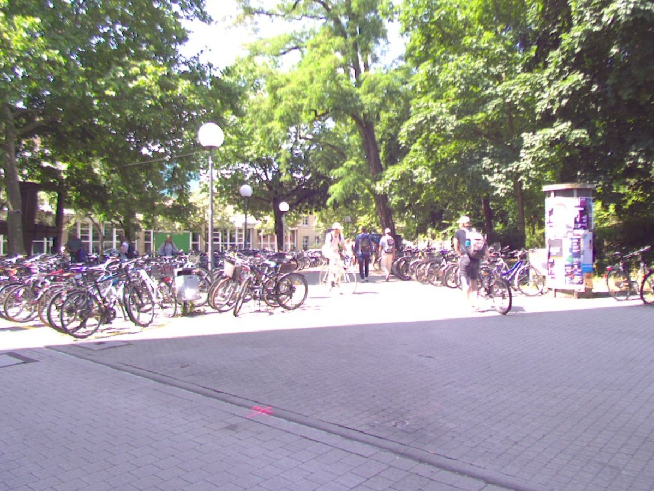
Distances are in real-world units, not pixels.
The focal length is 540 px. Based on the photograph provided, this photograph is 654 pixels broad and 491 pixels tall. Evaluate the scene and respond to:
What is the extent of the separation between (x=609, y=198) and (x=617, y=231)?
18.0 ft

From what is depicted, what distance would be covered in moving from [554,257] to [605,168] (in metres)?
3.69

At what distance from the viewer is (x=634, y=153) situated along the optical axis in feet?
44.1

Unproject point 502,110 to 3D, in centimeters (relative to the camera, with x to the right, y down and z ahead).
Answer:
(600, -450, 1831)

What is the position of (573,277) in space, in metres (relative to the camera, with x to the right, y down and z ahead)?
(5.44, 0.69, 11.83)

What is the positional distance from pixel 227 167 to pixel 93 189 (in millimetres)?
16401

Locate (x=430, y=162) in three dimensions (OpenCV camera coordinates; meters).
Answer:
(3.39, -2.62, 17.53)

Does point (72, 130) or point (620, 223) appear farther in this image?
point (72, 130)

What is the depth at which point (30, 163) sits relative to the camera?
27366mm

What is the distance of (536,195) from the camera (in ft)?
61.4

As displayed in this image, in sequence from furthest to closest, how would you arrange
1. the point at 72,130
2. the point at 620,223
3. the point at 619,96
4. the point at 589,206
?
the point at 72,130
the point at 620,223
the point at 619,96
the point at 589,206

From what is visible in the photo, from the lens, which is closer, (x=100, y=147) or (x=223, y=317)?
(x=223, y=317)

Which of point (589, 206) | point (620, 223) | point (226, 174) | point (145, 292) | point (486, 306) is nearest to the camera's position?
point (486, 306)

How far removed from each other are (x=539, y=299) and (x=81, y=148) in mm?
21019

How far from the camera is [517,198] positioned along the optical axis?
816 inches

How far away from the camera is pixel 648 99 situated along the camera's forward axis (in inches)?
598

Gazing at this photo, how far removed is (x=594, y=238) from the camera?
11.9 metres

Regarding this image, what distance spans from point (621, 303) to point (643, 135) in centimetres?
530

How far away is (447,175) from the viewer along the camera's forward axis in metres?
15.4

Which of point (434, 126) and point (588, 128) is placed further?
point (434, 126)

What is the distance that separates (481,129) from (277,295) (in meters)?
9.60

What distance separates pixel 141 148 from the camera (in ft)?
75.0

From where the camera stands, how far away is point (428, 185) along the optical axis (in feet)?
65.4
